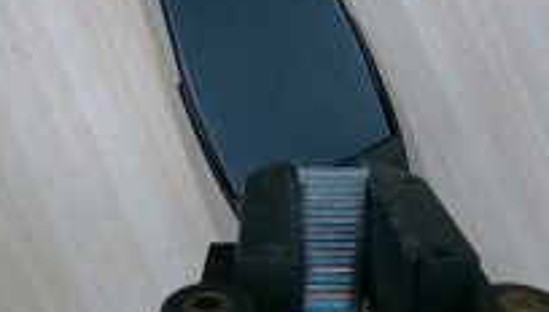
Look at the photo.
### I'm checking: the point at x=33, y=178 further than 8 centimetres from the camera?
Yes

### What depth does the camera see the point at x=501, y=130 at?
16.2 centimetres or so.

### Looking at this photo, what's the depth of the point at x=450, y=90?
About 16.4 centimetres from the camera.

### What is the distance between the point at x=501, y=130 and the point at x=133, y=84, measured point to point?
My estimate is 10.5 centimetres.

